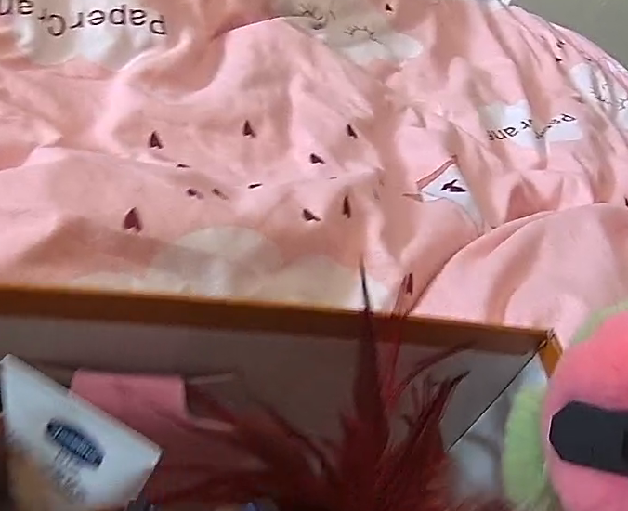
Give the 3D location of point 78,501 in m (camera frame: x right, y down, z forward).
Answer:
(-0.079, 0.083, 0.214)

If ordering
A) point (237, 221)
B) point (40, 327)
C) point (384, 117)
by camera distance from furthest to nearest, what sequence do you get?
point (384, 117) → point (237, 221) → point (40, 327)

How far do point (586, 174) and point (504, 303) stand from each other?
330 millimetres

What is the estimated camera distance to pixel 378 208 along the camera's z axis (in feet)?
1.56

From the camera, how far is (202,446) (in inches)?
9.50

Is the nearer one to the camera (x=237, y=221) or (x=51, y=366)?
(x=51, y=366)

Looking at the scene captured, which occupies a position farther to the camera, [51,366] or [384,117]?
[384,117]

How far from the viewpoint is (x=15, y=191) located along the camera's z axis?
1.153 feet

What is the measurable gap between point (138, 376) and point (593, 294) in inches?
12.45

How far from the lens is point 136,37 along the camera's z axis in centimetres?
57.5

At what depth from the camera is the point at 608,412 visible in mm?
189

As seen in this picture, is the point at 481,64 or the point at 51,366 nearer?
the point at 51,366

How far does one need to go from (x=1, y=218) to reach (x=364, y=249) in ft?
0.74

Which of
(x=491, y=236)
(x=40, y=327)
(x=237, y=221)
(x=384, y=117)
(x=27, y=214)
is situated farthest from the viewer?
(x=384, y=117)

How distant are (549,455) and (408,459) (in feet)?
0.24

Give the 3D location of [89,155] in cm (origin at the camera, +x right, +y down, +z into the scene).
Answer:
(-13.1, -6.2, 39.3)

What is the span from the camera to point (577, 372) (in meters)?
0.20

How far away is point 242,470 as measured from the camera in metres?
0.24

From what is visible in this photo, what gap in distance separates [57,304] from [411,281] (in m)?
0.27

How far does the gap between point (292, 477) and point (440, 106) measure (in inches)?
22.98

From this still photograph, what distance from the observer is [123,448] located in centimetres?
19.8

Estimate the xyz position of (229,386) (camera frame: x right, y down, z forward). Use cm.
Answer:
(-3.3, 5.2, 26.8)

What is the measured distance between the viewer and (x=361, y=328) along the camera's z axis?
0.27m
